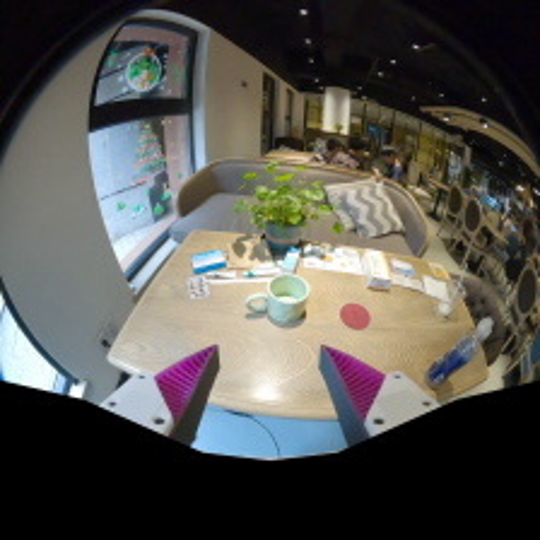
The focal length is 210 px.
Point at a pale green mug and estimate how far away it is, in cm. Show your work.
Location: (290, 295)
Opposite edges: (277, 278), (277, 321)
Apparent size = 321 − 278 = 43 px
Real size ≈ 11.1 cm
Depth = focal length × real size ÷ apparent size = 210 × 11.1 ÷ 43 = 54.2 cm
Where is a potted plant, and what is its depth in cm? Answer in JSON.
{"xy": [283, 208], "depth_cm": 63.1}
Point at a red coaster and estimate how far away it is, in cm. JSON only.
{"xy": [357, 317], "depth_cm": 53.5}
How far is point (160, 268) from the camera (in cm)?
130.7
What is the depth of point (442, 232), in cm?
277.0
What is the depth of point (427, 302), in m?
0.57
